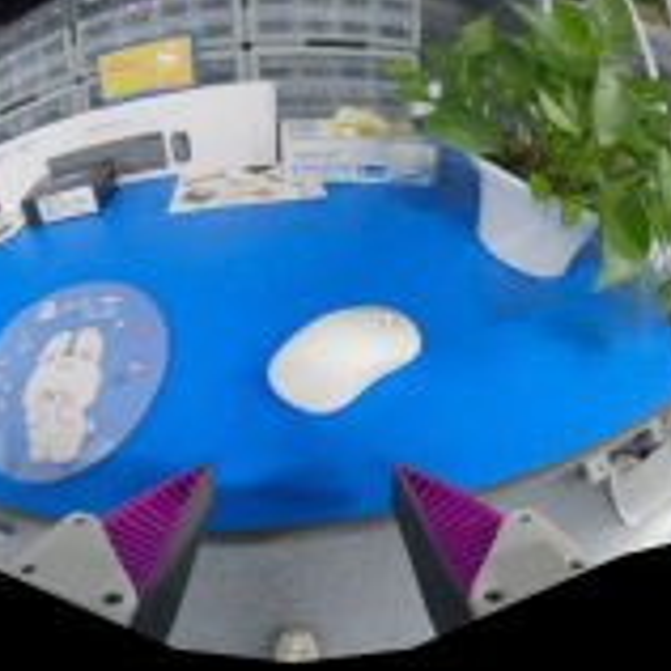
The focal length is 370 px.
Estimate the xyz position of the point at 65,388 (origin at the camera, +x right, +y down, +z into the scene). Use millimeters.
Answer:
(-211, 44, 235)

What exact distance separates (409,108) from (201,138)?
0.357m

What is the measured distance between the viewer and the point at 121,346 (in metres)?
0.271

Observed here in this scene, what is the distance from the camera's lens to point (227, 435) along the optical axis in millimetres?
232

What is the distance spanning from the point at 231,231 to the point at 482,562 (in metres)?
0.397

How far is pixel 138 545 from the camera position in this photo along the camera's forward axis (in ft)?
0.278

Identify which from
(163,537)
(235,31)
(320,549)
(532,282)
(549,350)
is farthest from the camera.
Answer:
(320,549)

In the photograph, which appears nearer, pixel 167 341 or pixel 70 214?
pixel 167 341

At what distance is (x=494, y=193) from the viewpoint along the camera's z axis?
346 millimetres

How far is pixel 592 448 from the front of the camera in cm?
23.9

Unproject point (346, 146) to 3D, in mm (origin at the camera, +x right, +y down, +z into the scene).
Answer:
(19, -252, 453)

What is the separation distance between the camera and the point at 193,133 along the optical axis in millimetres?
461

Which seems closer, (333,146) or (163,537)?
(163,537)

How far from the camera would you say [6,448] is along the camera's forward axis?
0.616 feet

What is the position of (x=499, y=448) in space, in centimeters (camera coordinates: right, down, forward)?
(11.7, 7.9, 23.7)

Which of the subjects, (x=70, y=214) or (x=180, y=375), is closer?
(x=180, y=375)

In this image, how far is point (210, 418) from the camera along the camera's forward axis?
0.240 metres

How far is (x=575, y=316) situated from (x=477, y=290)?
0.399 feet

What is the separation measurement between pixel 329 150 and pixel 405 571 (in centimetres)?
98.4

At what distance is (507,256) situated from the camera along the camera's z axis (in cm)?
38.2

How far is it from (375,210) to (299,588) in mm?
888

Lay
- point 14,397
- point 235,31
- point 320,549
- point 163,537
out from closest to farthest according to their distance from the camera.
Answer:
point 163,537, point 14,397, point 235,31, point 320,549

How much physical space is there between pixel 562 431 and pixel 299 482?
205mm
